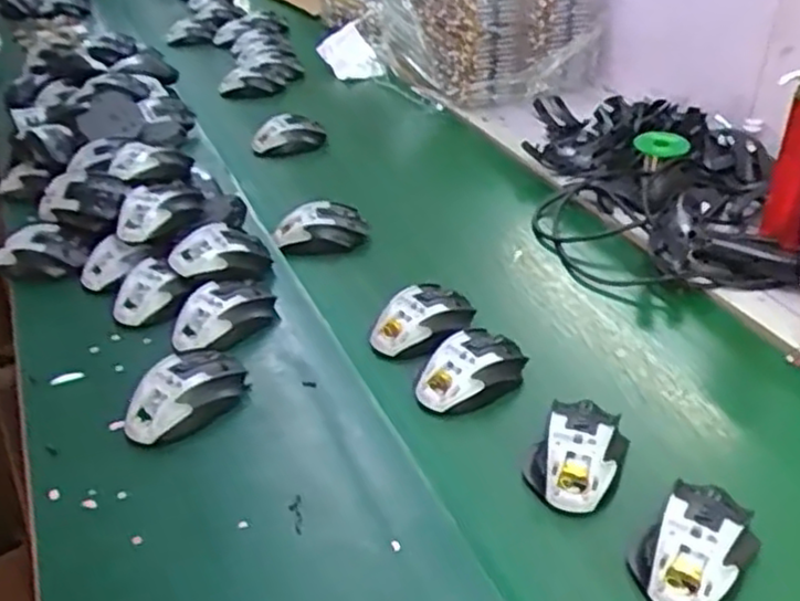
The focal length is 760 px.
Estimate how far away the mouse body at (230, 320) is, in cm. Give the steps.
Endpoints: (175, 319), (276, 314)
Actual size ≈ 10.4 cm
Size in the image = √((276 − 175)² + (319 − 314)²) = 101 px
Distance = focal length × actual size ÷ size in the image = 760 × 10.4 ÷ 101 = 78.3 cm
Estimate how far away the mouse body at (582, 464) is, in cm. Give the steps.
Endpoints: (600, 407), (554, 510)
Actual size ≈ 9.4 cm
Size in the image = √((600 − 554)² + (510 − 407)²) = 113 px
Distance = focal length × actual size ÷ size in the image = 760 × 9.4 ÷ 113 = 63.2 cm
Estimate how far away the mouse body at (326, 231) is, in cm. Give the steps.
Endpoints: (272, 233), (368, 226)
Actual size ≈ 11.9 cm
Size in the image = √((368 − 272)² + (233 − 226)²) = 96 px
Distance = focal length × actual size ÷ size in the image = 760 × 11.9 ÷ 96 = 94.2 cm
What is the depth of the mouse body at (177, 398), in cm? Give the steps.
Endpoints: (124, 435), (237, 360)
Actual size ≈ 12.2 cm
Size in the image = √((237 − 124)² + (435 − 360)²) = 136 px
Distance = focal length × actual size ÷ size in the image = 760 × 12.2 ÷ 136 = 68.2 cm
